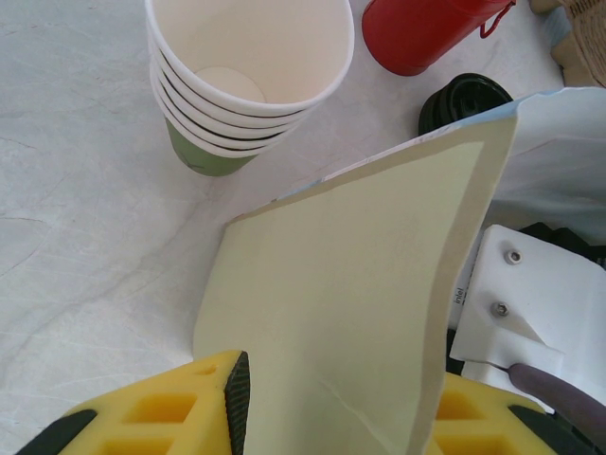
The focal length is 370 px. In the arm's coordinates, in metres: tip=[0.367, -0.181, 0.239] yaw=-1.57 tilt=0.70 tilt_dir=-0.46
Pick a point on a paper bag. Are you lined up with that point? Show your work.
Paper bag: at (360, 284)
Going straight down, the gripper lands at: (300, 369)
Error right in the picture ≈ 0.009 m
Error up in the picture ≈ 0.020 m
Picture right, in the arm's axes = (cos(yaw), sin(yaw)) = (cos(-1.57), sin(-1.57)) = (0.001, -1.000)
Picture up, in the arm's axes = (-sin(yaw), cos(yaw)) = (1.000, 0.001)
Move = error right · picture right + error up · picture up = 0.009 · (0.001, -1.000) + 0.020 · (1.000, 0.001) = (0.020, -0.009) m
Target = tip + move = (0.367, -0.181) + (0.020, -0.009) = (0.387, -0.190) m
Distance to move = √(0.020² + (-0.009)²) = 0.022 m
Lined up (within 0.02 m)? 0.022 ≥ 0.02, so no
